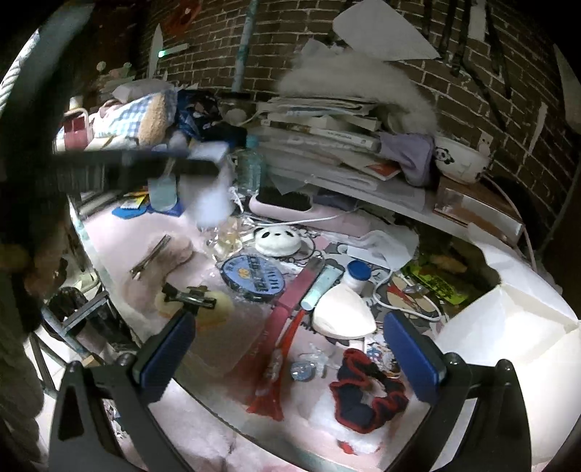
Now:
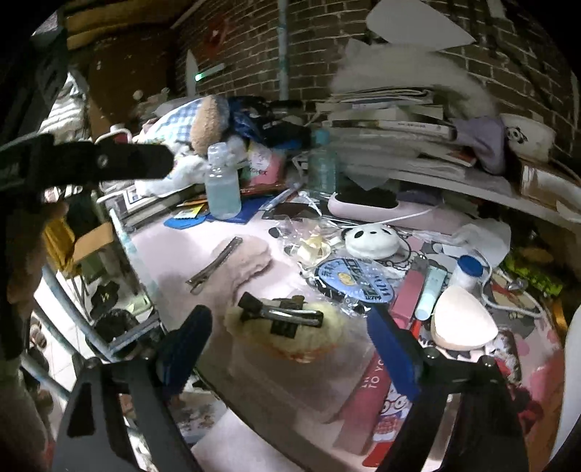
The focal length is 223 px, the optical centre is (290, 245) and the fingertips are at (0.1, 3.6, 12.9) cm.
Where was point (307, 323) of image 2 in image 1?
[205, 305]
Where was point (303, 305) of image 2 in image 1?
[204, 293]
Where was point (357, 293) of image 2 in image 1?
[249, 285]
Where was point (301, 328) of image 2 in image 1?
[201, 308]
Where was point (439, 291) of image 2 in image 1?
[328, 287]
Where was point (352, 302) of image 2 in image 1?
[244, 292]
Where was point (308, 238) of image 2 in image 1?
[224, 236]
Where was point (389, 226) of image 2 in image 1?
[298, 227]
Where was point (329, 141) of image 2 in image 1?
[259, 144]
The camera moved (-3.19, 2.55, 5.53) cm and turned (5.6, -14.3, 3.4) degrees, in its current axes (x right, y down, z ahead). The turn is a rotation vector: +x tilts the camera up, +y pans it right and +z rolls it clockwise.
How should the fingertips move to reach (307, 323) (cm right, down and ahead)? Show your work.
Match in image 1: (205, 305)
Lens distortion: too large to triangulate
Depth ≈ 11.3 cm
Right of the camera ≈ 0.9 cm
Down from the camera ≈ 4.1 cm
From the fingertips = (right, down, depth) - fingertips = (0.9, 4.1, 11.3) - (0.1, 3.6, 12.9) = (0.8, 0.5, -1.6) cm
Between the fingers? yes
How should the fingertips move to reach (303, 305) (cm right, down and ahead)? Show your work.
Match in image 1: (204, 293)
Lens distortion: too large to triangulate
Depth ≈ 12.8 cm
Right of the camera = (x - centre x) · depth / focal length = (303 - 290) · 12.8 / 223 = 0.7 cm
Down from the camera = (y - centre y) · depth / focal length = (305 - 245) · 12.8 / 223 = 3.4 cm
From the fingertips = (right, down, depth) - fingertips = (0.7, 3.4, 12.8) - (0.1, 3.6, 12.9) = (0.6, -0.2, -0.1) cm
Between the fingers? yes
